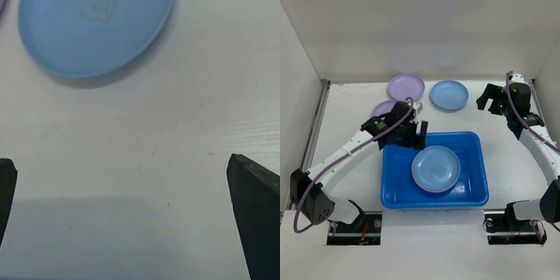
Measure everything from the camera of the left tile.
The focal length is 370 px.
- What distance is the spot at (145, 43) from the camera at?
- About 400 millimetres.
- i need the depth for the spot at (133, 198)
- I'd estimate 382 millimetres.
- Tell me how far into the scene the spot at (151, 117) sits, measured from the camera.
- Roughly 392 millimetres from the viewpoint.
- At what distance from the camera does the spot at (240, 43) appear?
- Depth: 375 millimetres.
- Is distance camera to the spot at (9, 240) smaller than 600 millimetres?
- yes
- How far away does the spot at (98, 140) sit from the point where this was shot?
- Estimated at 407 millimetres.
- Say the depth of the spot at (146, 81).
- The camera is 401 millimetres from the spot at (146, 81).
